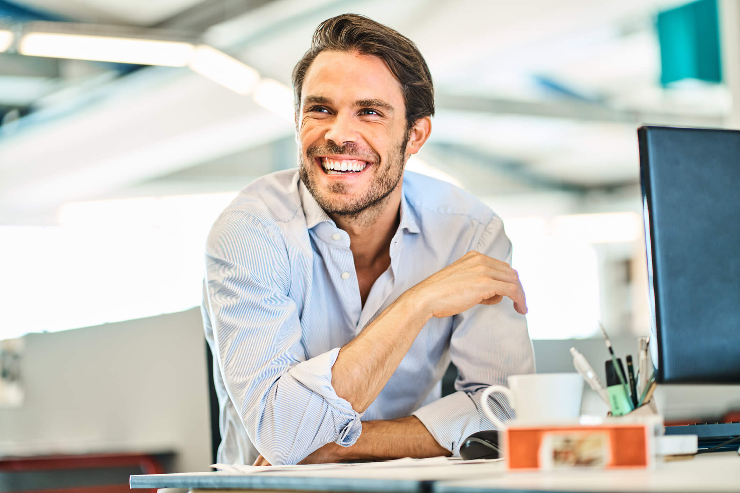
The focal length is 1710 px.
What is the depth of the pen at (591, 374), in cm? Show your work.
Edge pixels: (569, 349), (610, 403)
Actual size parallel to the image plane ≈ 6.9 cm
Size in pixels = √((610 − 569)² + (403 − 349)²) = 68 px
Depth = focal length × actual size / size in pixels = 1710 × 6.9 / 68 = 173.5 cm
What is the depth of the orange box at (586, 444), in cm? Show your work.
Edge pixels: (503, 448), (651, 445)
Actual size parallel to the image plane ≈ 12.2 cm
Size in pixels = √((651 − 503)² + (448 − 445)²) = 148 px
Depth = focal length × actual size / size in pixels = 1710 × 12.2 / 148 = 141.0 cm
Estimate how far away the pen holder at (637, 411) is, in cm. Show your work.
Edge pixels: (608, 417), (655, 402)
Actual size parallel to the image plane ≈ 5.1 cm
Size in pixels = √((655 − 608)² + (417 − 402)²) = 49 px
Depth = focal length × actual size / size in pixels = 1710 × 5.1 / 49 = 178.0 cm
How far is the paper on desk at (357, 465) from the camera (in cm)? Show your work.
Edge pixels: (215, 469), (502, 460)
Actual size parallel to the image plane ≈ 28.9 cm
Size in pixels = √((502 − 215)² + (469 − 460)²) = 287 px
Depth = focal length × actual size / size in pixels = 1710 × 28.9 / 287 = 172.2 cm
